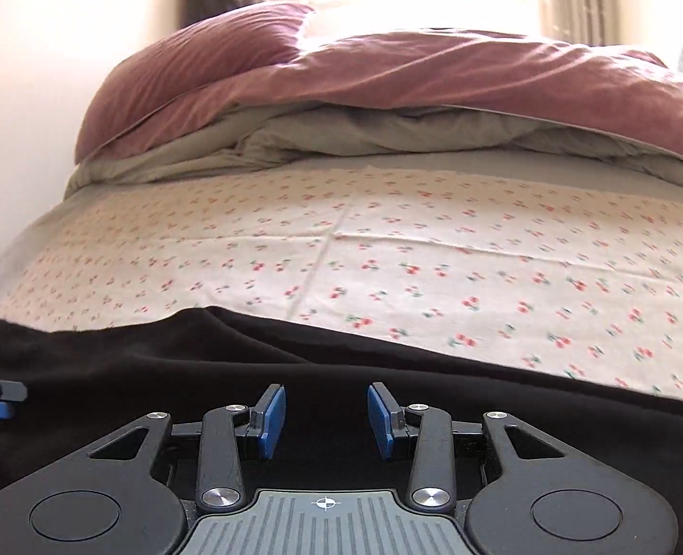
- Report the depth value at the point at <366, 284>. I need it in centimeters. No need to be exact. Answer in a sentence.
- The distance from the camera to the point at <366, 284> is 29 centimeters.
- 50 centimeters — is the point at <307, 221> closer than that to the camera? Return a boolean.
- True
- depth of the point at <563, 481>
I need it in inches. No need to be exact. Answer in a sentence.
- The z-distance from the camera to the point at <563, 481> is 2 inches.
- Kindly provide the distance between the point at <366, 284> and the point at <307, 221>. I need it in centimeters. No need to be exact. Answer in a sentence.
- From the point at <366, 284> to the point at <307, 221> it is 13 centimeters.
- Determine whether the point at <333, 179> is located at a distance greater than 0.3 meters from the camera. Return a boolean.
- True
